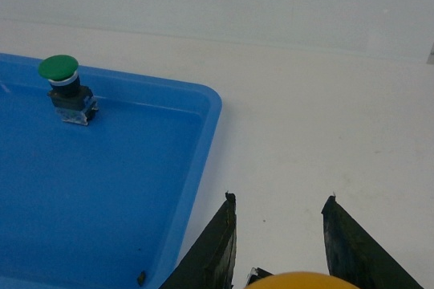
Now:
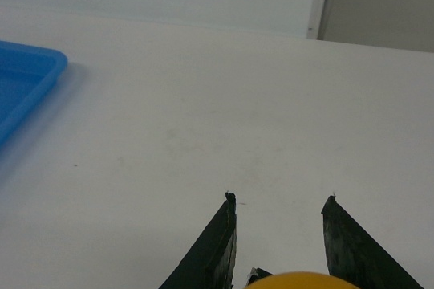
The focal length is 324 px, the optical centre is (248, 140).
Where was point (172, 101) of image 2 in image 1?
[329, 140]
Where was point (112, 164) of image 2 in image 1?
[302, 218]
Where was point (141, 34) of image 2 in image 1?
[263, 61]
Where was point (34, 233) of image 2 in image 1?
out of view
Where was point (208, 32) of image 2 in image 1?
[328, 58]
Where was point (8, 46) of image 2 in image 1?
[153, 82]
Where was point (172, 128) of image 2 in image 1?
[345, 173]
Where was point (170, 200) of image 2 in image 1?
hidden
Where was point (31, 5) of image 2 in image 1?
[139, 29]
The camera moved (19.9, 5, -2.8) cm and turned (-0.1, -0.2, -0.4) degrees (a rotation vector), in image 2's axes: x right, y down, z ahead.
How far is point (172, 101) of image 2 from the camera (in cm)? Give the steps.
Same point in image 1: (329, 140)
Lens distortion: small
Without the rotation = (329, 140) rotated by (0.1, 0.2, 0.4) degrees = (330, 140)
Disparity in x = 330 − 172 = 158 px
Pixels from centre = 330 − 248 = 82 px
Depth = (focal length × move right − pixels from centre × move ahead) ÷ disparity = (324 × 19.9 − 82 × (-2.8)) ÷ 158 = (6447.6 − (-229.6)) ÷ 158 = 6677.2 ÷ 158 = 42.3 cm
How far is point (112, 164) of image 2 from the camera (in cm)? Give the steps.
Same point in image 1: (302, 218)
Lens distortion: small
Without the rotation = (302, 218) rotated by (0.1, 0.2, 0.4) degrees = (303, 218)
Disparity in x = 303 − 112 = 191 px
Pixels from centre = 303 − 248 = 55 px
Depth = (focal length × move right − pixels from centre × move ahead) ÷ disparity = (324 × 19.9 − 55 × (-2.8)) ÷ 191 = (6447.6 − (-154)) ÷ 191 = 6601.6 ÷ 191 = 34.6 cm
